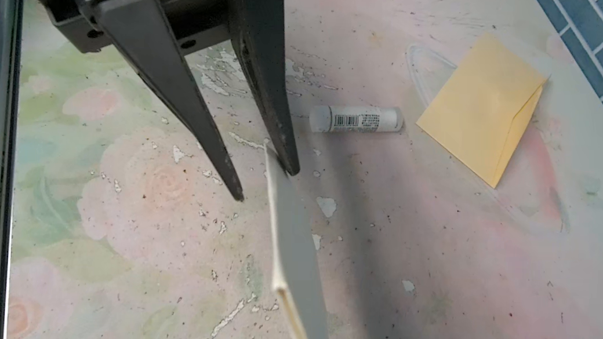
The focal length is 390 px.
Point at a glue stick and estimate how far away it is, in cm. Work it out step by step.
Position in the image: (356, 118)
Opposite edges: (308, 119), (403, 119)
Size in the image = 403 - 308 = 95 px
True size: about 10.3 cm
Depth = focal length * true size / size in the image = 390 * 10.3 / 95 = 42.3 cm
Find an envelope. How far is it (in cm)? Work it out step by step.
Position in the image: (479, 108)
Opposite edges: (449, 79), (523, 133)
Size in the image = sqrt((523 - 449)^2 + (133 - 79)^2) = 92 px
True size: about 10.9 cm
Depth = focal length * true size / size in the image = 390 * 10.9 / 92 = 46.2 cm
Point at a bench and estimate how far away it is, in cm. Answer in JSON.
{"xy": [476, 309], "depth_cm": 36.8}
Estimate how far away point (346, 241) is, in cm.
36.2
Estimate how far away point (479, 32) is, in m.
0.565
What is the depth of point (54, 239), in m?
0.297
